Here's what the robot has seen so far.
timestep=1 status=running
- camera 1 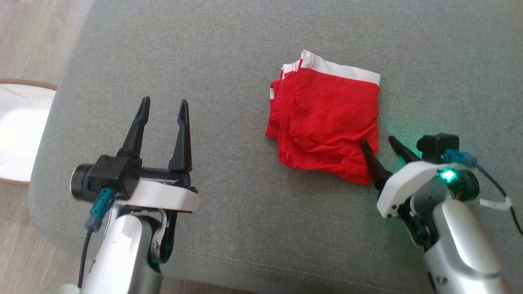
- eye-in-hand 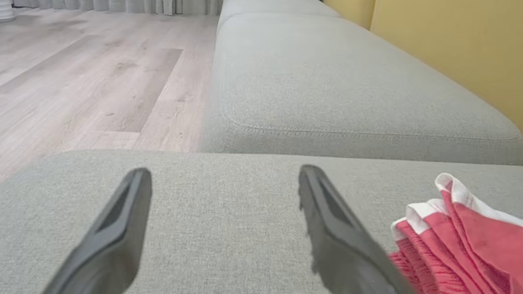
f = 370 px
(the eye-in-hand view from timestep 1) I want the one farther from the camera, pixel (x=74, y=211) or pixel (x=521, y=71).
Pixel (x=521, y=71)
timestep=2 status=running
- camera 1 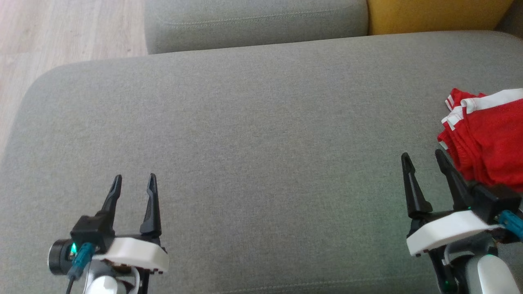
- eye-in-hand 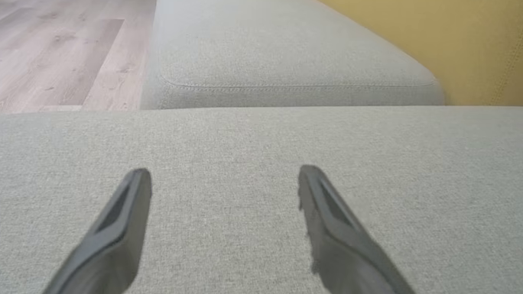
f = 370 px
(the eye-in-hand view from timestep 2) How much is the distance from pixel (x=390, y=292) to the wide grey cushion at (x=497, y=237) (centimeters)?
27.3 cm
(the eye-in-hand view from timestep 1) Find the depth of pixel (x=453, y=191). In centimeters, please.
25.5 cm
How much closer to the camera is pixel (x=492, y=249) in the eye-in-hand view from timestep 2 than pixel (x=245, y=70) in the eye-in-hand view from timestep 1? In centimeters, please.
53.8 cm
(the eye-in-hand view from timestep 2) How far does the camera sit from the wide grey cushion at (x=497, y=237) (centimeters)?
29.2 cm
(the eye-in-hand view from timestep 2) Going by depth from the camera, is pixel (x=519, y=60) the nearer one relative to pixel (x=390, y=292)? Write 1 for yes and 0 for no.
0
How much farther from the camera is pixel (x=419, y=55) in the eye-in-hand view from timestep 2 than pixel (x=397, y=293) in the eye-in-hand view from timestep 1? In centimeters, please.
79.4 cm
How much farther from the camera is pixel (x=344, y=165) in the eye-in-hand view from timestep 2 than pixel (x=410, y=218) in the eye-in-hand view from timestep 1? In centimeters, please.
10.2 cm
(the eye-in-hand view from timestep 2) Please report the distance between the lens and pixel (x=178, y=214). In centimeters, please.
28.1 cm
